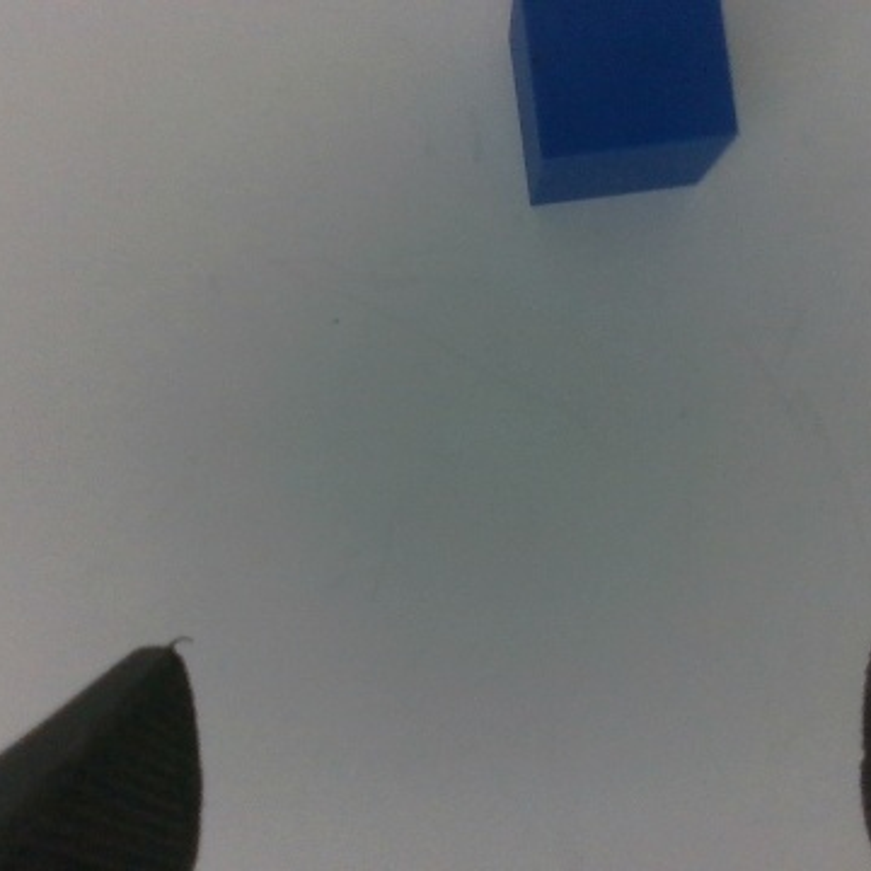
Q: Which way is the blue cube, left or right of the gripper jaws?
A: right
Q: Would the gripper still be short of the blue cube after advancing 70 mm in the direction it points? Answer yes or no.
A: Yes.
